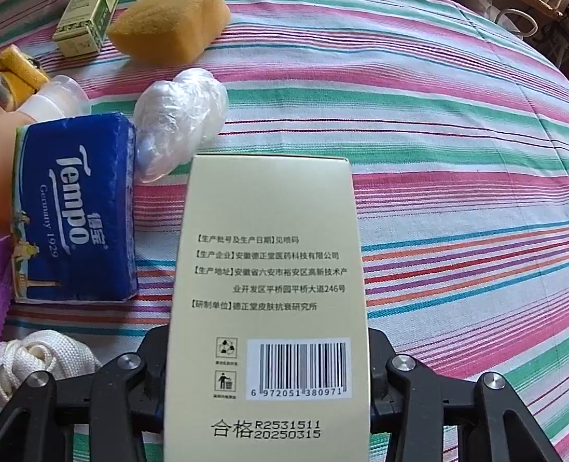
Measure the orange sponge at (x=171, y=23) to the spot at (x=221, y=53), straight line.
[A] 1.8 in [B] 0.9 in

A

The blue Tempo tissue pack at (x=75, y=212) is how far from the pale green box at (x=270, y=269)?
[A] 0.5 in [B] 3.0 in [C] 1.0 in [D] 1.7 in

B

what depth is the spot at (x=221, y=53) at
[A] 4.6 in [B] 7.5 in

B

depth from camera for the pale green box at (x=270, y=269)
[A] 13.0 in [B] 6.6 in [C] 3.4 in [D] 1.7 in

C

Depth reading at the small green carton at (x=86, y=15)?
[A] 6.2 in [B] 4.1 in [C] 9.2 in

A

